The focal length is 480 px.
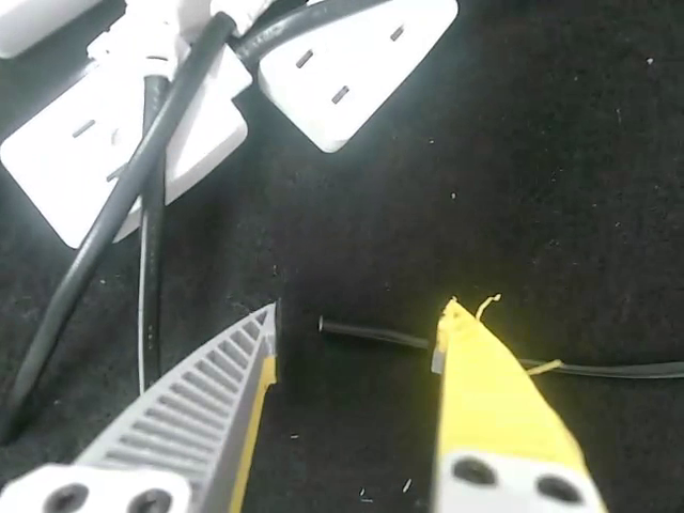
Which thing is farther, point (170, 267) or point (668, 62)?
point (668, 62)

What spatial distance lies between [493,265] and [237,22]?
10.0cm

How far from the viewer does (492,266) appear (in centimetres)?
15.1

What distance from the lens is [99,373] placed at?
134 mm

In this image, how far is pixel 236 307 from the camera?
13.9 cm

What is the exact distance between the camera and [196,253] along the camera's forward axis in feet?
0.451

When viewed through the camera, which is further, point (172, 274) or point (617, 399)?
point (617, 399)

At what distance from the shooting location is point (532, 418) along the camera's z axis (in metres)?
0.086

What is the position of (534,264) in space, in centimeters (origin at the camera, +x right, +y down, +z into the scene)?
(6.5, 0.5, 15.3)

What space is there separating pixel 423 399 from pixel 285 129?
0.090 meters

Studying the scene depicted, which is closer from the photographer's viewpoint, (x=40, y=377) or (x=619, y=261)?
(x=40, y=377)

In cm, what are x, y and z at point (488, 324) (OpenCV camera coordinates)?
(4.9, 2.3, 15.1)

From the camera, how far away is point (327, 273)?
143 millimetres

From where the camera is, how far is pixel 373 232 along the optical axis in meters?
0.145

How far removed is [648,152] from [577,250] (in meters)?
0.041

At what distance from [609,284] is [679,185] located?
0.136 ft

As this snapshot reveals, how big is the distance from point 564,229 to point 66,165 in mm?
142

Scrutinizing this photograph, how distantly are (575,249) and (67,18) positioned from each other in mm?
160

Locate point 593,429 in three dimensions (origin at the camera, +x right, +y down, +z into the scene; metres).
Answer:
(0.085, 0.058, 0.157)

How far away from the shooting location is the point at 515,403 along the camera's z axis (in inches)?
3.55

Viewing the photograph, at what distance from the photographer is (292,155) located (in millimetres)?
141
